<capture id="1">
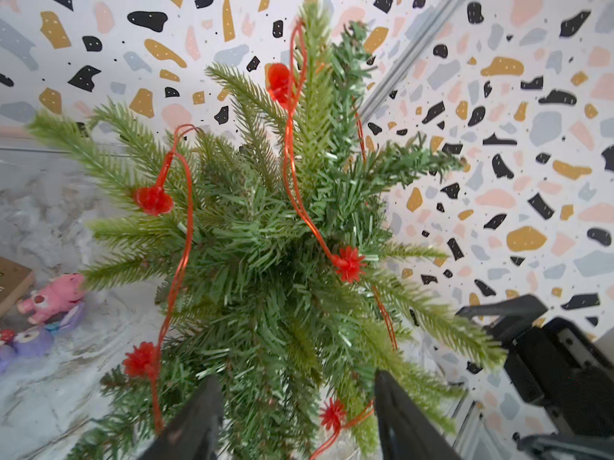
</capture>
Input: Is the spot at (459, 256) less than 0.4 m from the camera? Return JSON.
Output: {"value": false}
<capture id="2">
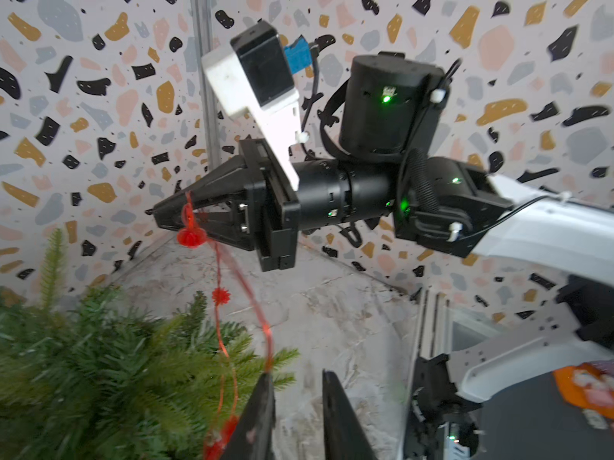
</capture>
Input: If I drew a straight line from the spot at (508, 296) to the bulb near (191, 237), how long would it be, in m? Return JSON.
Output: {"value_m": 0.785}
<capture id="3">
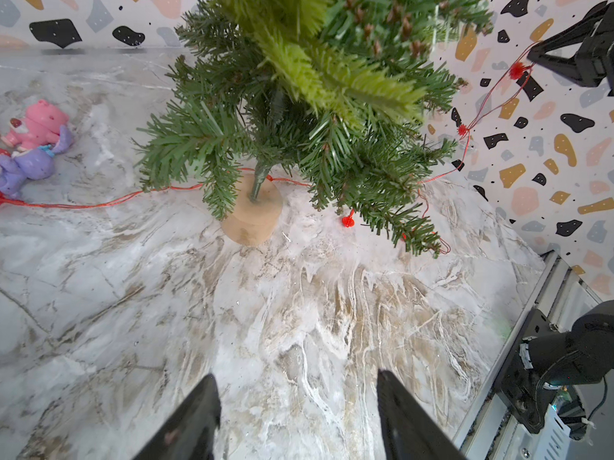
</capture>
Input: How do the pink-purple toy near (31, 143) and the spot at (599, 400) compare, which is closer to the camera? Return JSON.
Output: {"value": "pink-purple toy near (31, 143)"}
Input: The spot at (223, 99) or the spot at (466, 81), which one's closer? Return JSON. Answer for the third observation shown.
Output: {"value": "spot at (223, 99)"}
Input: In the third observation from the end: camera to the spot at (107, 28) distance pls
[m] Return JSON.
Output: {"value_m": 0.359}
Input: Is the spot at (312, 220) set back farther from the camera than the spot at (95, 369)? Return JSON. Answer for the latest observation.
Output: {"value": true}
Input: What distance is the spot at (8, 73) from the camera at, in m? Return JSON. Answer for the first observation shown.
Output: {"value_m": 0.343}
